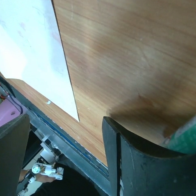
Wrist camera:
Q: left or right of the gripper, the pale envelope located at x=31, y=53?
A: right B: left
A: B: left
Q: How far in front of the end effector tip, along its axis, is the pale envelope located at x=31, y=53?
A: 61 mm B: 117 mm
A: A: 61 mm
